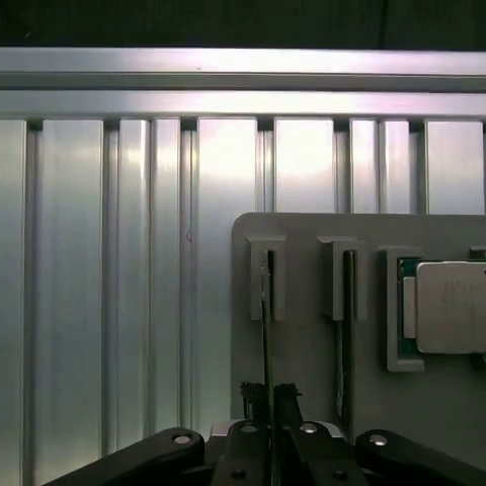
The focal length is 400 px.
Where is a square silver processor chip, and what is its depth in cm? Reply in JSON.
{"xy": [455, 291], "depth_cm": 18.6}
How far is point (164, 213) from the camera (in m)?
0.205
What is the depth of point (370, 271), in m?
0.199
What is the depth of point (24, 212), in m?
0.203
